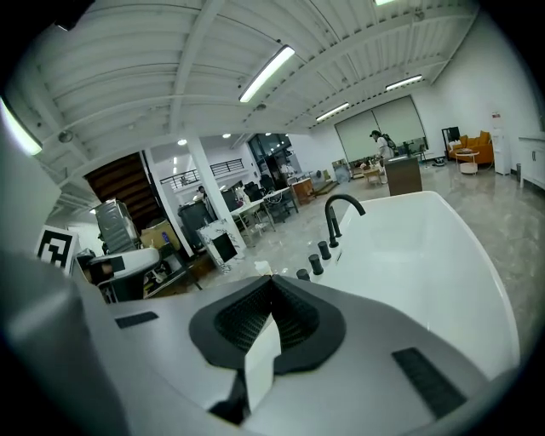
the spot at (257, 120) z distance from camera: 3.13 m
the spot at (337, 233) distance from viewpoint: 0.71 m
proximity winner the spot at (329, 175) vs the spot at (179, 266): the spot at (179, 266)
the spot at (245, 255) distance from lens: 2.32 m
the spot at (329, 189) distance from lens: 4.64 m
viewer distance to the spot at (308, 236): 2.11 m
